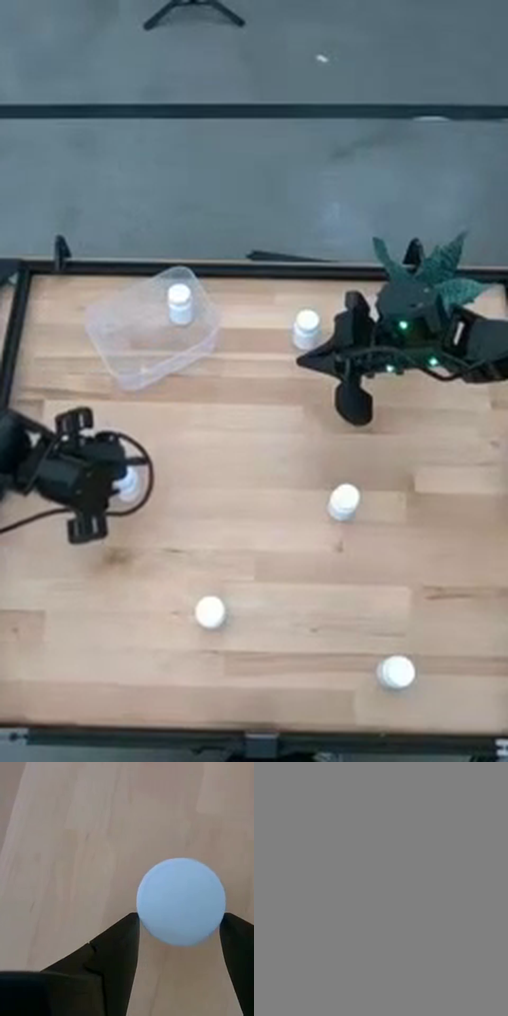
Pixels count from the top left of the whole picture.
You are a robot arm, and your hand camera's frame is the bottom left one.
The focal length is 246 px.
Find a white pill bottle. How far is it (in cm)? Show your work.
Pixel: (180, 898)
Edge pixels: (150, 869), (212, 932)
Size in the image = sqrt((212 - 150)^2 + (932 - 869)^2) = 88 px
Real size: about 3.6 cm
Depth = focal length * real size / size in the image = 246 * 3.6 / 88 = 10.1 cm
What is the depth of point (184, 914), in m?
0.099
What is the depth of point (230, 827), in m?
0.165
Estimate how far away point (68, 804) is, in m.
0.183
